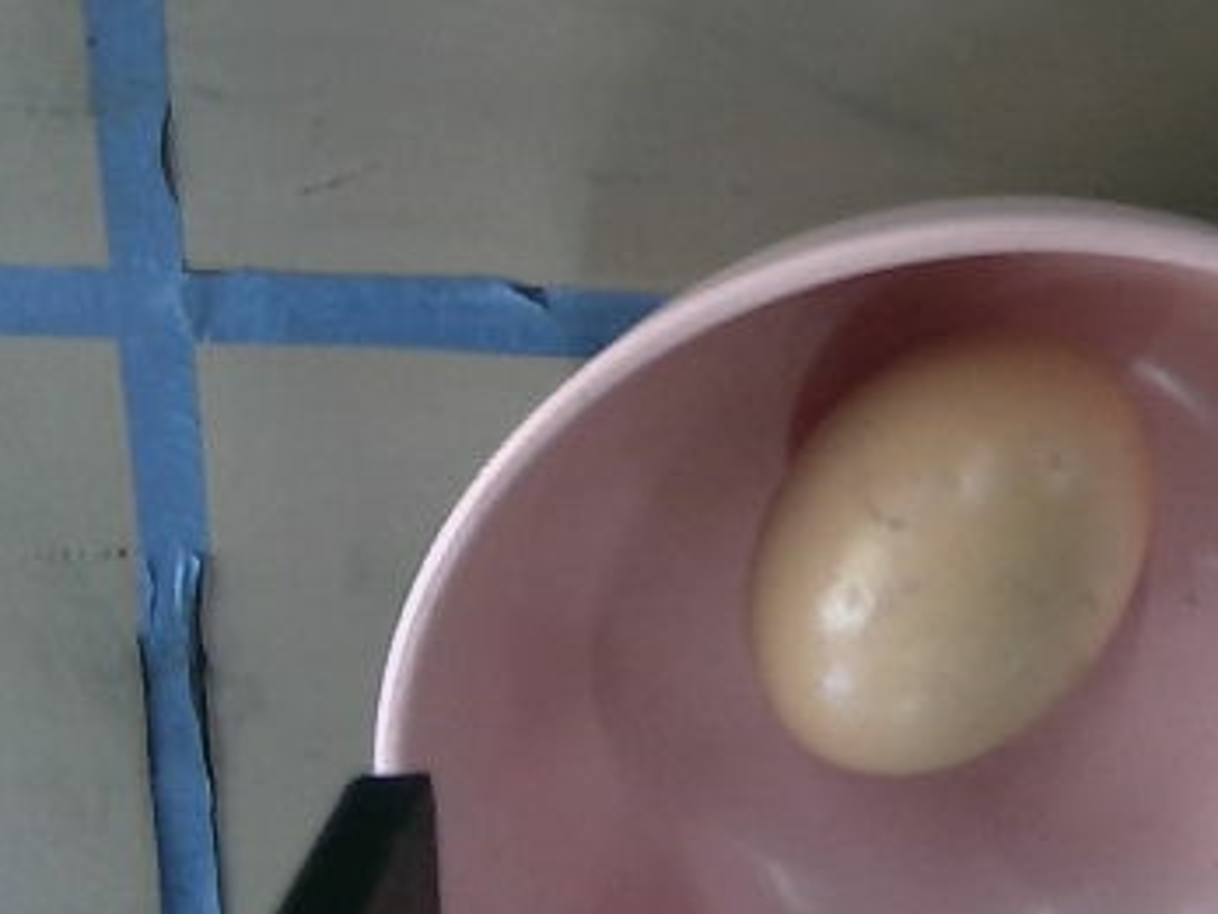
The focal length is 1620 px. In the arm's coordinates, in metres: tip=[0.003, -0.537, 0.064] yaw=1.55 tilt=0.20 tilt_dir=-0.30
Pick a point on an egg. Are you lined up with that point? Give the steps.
Egg: at (946, 565)
Spot straight below the gripper: (911, 663)
Gap right in the image ~ 0.004 m
Gap up in the image ~ 0.012 m
Image right, in the arm's axes = (cos(yaw), sin(yaw)) = (cos(1.55), sin(1.55)) = (0.021, 1.000)
Image up, in the arm's axes = (-sin(yaw), cos(yaw)) = (-1.000, 0.021)
Move = gap right * image right + gap up * image up = 0.004 * (0.021, 1.000) + 0.012 * (-1.000, 0.021) = (-0.012, 0.004) m
New position = tip + move = (0.003, -0.537) + (-0.012, 0.004) = (-0.009, -0.533) m
Length of the move = sqrt((-0.012)**2 + 0.004**2) = 0.013 m
Lined up (within 0.02 m)? 0.013 < 0.02, so yes
